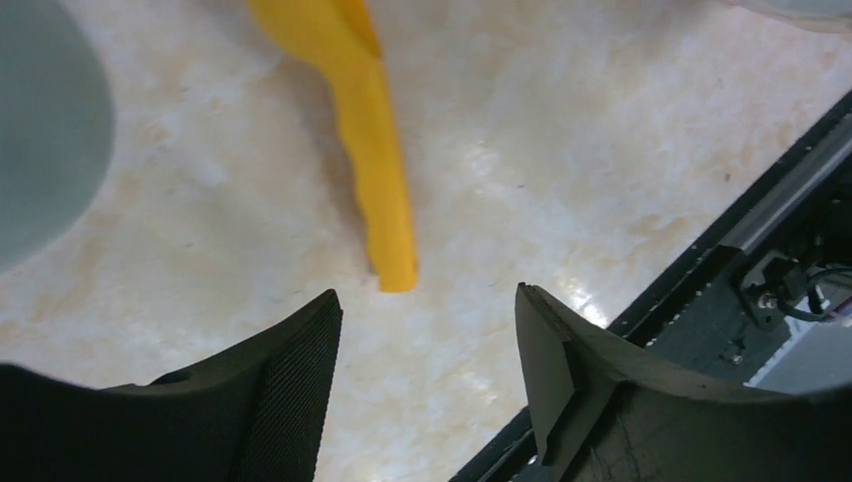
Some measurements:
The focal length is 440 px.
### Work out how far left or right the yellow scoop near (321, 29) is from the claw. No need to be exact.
left by 5 cm

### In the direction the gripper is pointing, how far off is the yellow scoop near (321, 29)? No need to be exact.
10 cm

